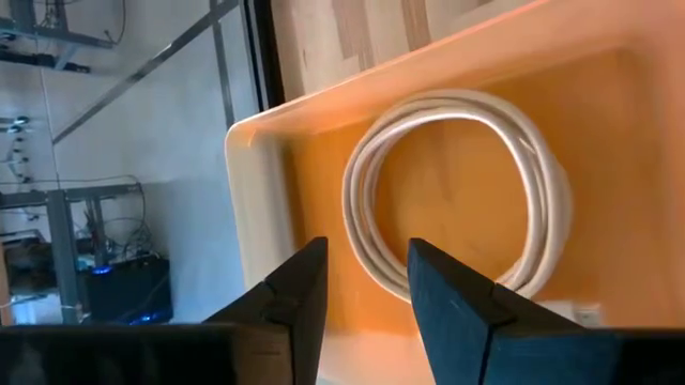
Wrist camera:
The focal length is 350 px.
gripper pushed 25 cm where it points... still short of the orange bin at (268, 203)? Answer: no
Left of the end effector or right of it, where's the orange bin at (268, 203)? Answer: With respect to the fingers, the orange bin at (268, 203) is located on the left.
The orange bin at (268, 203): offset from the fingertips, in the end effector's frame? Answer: Measured from the fingertips in the gripper's frame, the orange bin at (268, 203) lies 7.2 cm left, 4.6 cm down and 16.3 cm forward.
